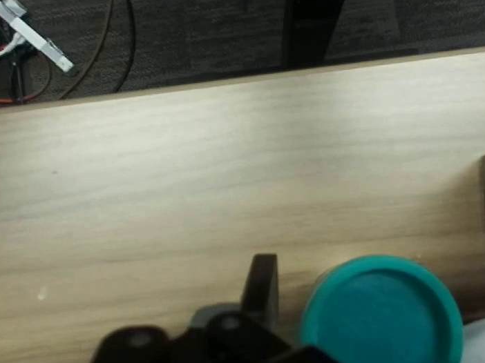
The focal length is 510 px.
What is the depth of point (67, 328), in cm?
19.6
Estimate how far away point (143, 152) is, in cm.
20.2
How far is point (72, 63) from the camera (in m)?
1.28
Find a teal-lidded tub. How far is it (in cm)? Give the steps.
Location: (385, 321)
Endpoints: (320, 281), (461, 361)
Apparent size = √((461 − 320)² + (361 − 281)²) = 162 px
Real size ≈ 5.0 cm
Depth = focal length × real size ÷ apparent size = 510 × 5.0 ÷ 162 = 15.7 cm
